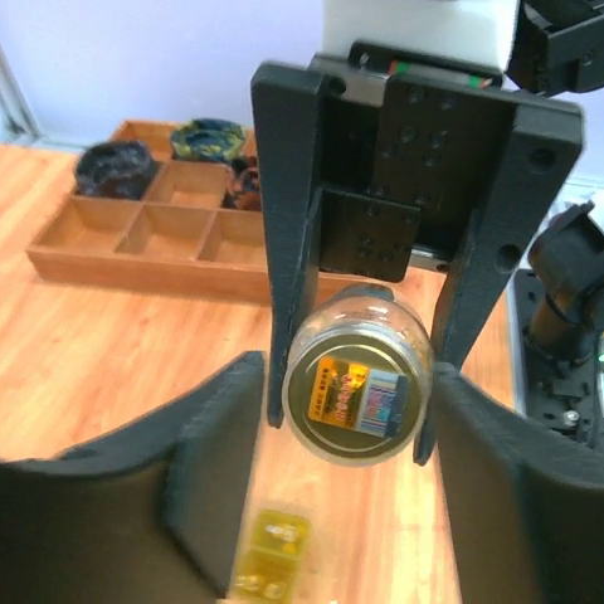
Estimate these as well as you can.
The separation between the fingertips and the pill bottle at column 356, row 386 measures 1.7 cm.
